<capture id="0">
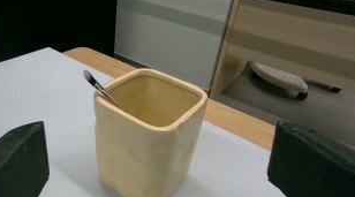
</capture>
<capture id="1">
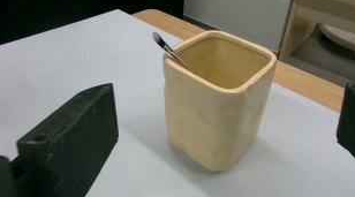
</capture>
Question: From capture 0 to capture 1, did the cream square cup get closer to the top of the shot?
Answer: Yes.

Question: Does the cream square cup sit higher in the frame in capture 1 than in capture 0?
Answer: Yes.

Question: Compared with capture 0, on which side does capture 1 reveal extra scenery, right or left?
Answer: Left.

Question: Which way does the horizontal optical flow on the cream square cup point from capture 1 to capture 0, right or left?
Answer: Left.

